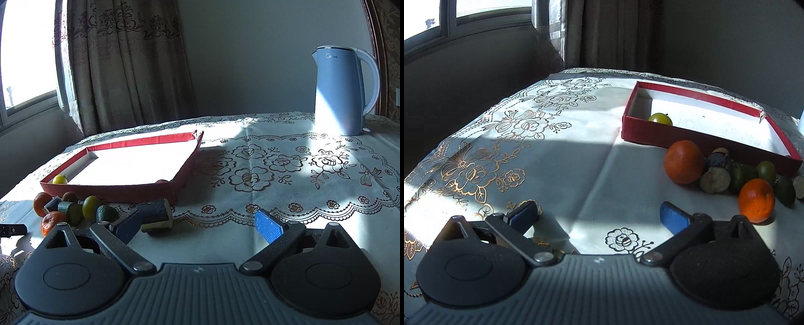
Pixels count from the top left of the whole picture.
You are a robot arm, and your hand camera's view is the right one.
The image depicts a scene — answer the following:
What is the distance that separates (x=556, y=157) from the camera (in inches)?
8.23

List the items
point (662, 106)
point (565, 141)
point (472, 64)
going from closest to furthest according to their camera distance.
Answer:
point (565, 141) → point (662, 106) → point (472, 64)

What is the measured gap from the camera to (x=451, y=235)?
0.221ft

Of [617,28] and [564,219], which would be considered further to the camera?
[617,28]

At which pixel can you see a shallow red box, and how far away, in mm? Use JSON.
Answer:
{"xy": [699, 139], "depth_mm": 200}

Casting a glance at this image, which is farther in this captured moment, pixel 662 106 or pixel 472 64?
pixel 472 64

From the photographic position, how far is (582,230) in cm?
13.6

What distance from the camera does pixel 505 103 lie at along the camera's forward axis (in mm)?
351

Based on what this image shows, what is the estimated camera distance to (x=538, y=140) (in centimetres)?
23.8

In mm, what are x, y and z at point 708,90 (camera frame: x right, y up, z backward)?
(336, 211, -477)

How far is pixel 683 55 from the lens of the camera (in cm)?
104.4

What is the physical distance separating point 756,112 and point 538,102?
476 millimetres

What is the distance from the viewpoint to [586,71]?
563 millimetres

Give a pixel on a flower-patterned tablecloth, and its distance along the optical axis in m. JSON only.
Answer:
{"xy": [559, 160], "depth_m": 0.205}

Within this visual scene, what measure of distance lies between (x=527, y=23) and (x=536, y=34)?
0.08 metres

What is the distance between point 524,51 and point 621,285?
0.84 m

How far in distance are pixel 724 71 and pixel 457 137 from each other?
1.39 metres

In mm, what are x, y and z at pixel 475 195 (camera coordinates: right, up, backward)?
(-125, -38, -156)

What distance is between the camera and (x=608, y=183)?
0.586ft
